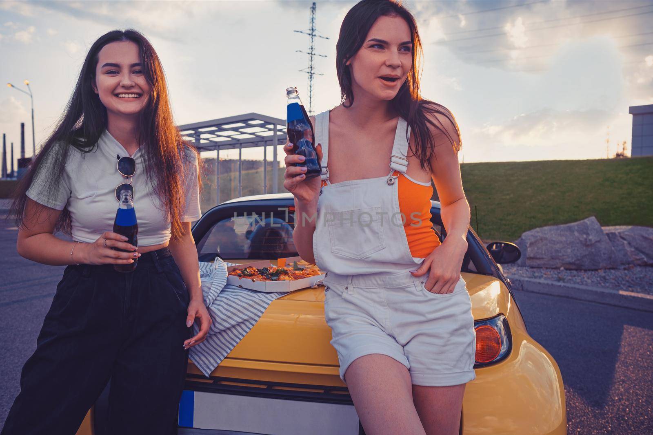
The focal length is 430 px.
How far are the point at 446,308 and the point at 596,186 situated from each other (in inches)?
878

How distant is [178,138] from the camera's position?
6.26 ft

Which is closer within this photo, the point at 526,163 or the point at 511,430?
the point at 511,430

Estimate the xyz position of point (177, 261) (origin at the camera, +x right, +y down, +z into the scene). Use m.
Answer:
(-0.65, 0.19, 1.90)

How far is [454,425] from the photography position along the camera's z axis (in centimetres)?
144

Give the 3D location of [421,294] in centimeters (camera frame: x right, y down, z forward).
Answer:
(33, 27, 150)

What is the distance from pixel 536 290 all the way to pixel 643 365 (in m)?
3.34

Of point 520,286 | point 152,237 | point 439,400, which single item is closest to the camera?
point 439,400

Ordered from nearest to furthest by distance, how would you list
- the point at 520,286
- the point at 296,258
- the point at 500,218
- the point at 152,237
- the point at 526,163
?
1. the point at 152,237
2. the point at 296,258
3. the point at 520,286
4. the point at 500,218
5. the point at 526,163

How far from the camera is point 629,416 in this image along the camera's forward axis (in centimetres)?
292

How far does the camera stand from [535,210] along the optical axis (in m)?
18.4

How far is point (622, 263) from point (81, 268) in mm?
9743

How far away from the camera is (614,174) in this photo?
21328 millimetres

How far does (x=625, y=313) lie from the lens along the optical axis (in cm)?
577

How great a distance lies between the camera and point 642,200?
57.8 feet

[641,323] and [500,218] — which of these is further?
[500,218]

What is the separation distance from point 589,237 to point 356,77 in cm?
852

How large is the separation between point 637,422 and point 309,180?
2826mm

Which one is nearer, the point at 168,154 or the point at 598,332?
the point at 168,154

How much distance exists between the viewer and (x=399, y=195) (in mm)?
1590

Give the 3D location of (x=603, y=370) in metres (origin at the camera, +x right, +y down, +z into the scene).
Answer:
(2.37, 1.31, 3.72)

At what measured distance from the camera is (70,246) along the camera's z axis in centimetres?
158

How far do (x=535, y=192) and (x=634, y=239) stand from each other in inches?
503
